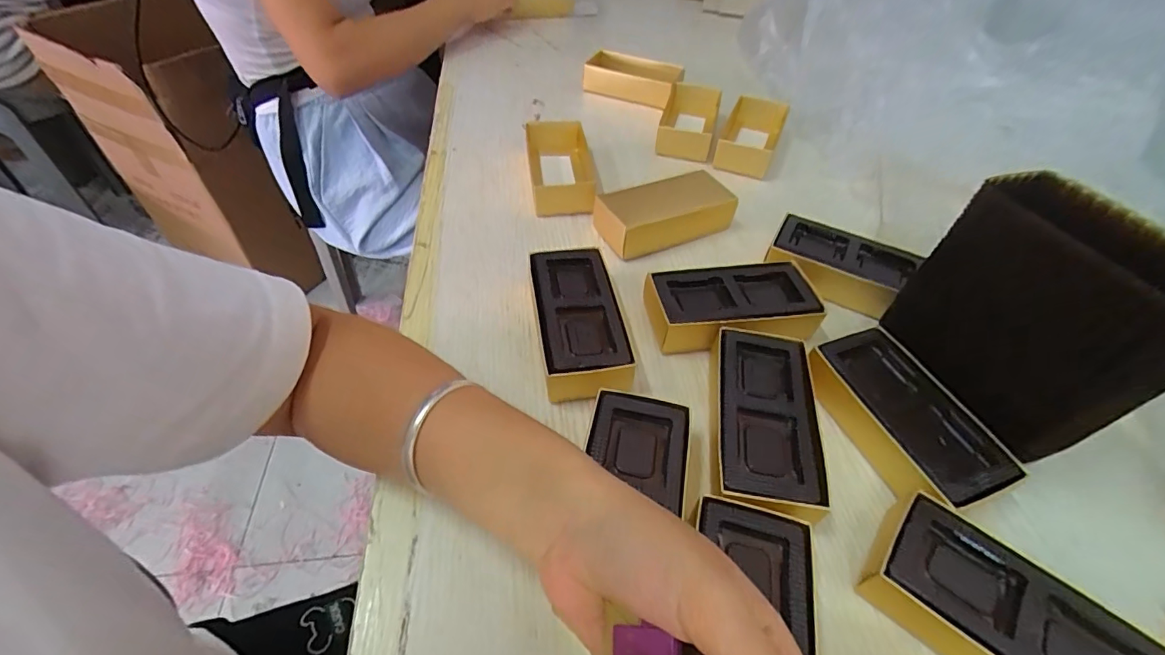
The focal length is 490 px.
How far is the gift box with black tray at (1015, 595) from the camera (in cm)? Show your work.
Opposite edges: (905, 496), (1161, 654)
Actual size ≈ 14.0 cm
Size in pixels = √((1161 − 905)² + (654 − 496)²) = 301 px
Distance = focal length × actual size ÷ size in pixels = 490 × 14.0 ÷ 301 = 22.8 cm
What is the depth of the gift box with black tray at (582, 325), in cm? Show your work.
Opposite edges: (571, 249), (593, 398)
Actual size ≈ 10.5 cm
Size in pixels = √((593 − 571)² + (398 − 249)²) = 151 px
Distance = focal length × actual size ÷ size in pixels = 490 × 10.5 ÷ 151 = 34.1 cm
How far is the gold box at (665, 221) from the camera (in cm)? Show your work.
Opposite edges: (596, 232), (736, 197)
Actual size ≈ 12.3 cm
Size in pixels = √((736 − 596)² + (232 − 197)²) = 144 px
Distance = focal length × actual size ÷ size in pixels = 490 × 12.3 ÷ 144 = 41.9 cm
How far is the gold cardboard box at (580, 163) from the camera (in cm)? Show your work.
Opposite edges: (559, 121), (559, 216)
Actual size ≈ 9.2 cm
Size in pixels = 216 − 121 = 95 px
Distance = focal length × actual size ÷ size in pixels = 490 × 9.2 ÷ 95 = 47.5 cm
